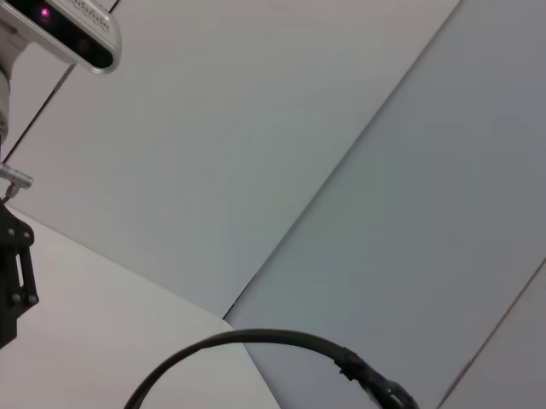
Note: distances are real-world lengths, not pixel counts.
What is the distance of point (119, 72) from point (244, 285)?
1.245ft

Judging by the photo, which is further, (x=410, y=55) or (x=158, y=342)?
(x=410, y=55)

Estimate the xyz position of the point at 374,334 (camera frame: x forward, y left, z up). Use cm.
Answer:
(62.3, -11.5, -15.5)

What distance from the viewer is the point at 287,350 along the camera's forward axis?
2.349 feet

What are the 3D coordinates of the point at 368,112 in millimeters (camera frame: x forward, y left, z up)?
(811, -140, 146)

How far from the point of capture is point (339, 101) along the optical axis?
789mm

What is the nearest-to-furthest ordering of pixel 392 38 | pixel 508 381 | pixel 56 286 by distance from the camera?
pixel 508 381 → pixel 56 286 → pixel 392 38

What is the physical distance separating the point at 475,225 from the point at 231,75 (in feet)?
1.234

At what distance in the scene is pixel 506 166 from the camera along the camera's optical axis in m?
0.600

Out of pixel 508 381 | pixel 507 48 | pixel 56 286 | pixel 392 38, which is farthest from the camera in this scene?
pixel 392 38

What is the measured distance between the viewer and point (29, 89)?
25.32 inches

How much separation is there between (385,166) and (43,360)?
50.7 cm

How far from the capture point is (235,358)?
0.724 m

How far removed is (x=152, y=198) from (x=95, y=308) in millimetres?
213

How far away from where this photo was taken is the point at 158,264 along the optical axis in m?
0.781

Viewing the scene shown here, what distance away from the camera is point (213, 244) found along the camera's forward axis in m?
0.802

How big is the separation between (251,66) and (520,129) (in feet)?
1.171

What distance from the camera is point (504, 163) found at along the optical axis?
604 mm

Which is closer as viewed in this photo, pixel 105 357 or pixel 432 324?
pixel 105 357

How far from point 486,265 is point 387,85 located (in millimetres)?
355

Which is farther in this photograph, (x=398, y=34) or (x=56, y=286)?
(x=398, y=34)

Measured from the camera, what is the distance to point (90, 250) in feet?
2.419

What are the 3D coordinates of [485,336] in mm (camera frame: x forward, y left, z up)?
(526, -209, -133)
